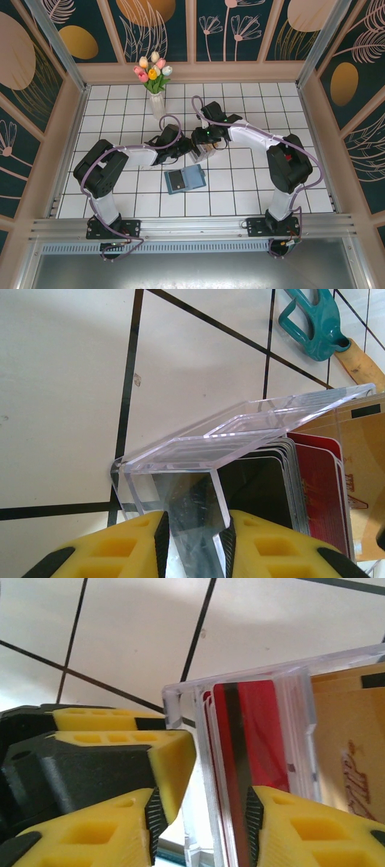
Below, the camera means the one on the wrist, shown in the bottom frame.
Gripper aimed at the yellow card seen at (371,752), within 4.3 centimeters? no
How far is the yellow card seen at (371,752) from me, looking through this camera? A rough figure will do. 9 centimeters
